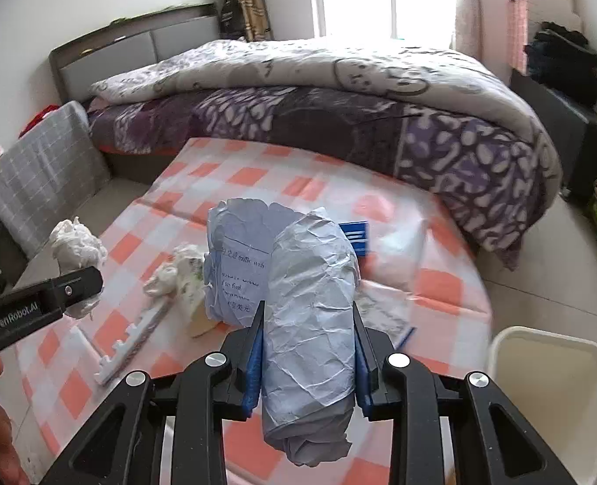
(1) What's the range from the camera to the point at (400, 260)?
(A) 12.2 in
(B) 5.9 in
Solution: (A) 12.2 in
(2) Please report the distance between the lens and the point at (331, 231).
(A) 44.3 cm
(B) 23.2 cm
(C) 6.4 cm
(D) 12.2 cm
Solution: (D) 12.2 cm
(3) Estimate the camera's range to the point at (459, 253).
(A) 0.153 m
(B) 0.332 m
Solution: (B) 0.332 m
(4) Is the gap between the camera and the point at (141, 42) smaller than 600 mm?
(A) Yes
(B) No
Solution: (B) No
